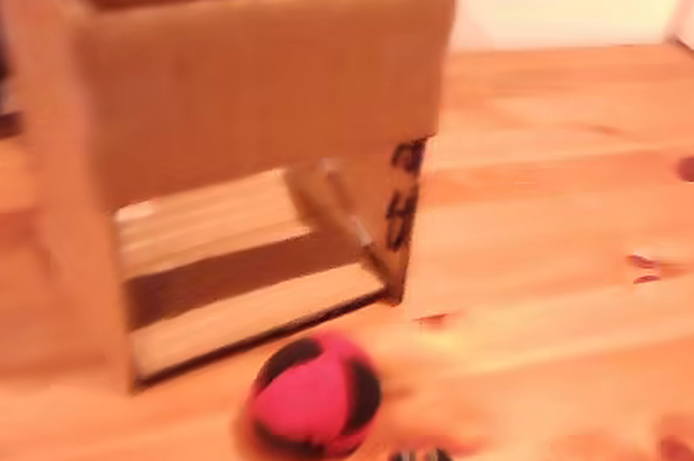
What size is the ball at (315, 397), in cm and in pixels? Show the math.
Actual span ~ 5.4 cm
Endpoints: (291, 455), (340, 337)
Apparent span = sqrt((340 - 291)**2 + (455 - 337)**2) = 128 px
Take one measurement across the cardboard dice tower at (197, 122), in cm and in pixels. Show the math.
Actual span ~ 18.1 cm
Endpoints: (32, 155), (440, 75)
Apparent span = sqrt((440 - 32)**2 + (155 - 75)**2) = 416 px
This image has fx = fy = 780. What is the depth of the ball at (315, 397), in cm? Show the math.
Distance from the camera = focal length * actual span / apparent span = 780 * 5.4 / 128 = 32.9 cm
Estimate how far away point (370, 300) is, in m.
0.421
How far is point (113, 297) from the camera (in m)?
0.312
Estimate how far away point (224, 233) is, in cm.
41.7
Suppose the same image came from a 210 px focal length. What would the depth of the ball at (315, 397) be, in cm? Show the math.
Distance from the camera = focal length * actual span / apparent span = 210 * 5.4 / 128 = 8.9 cm
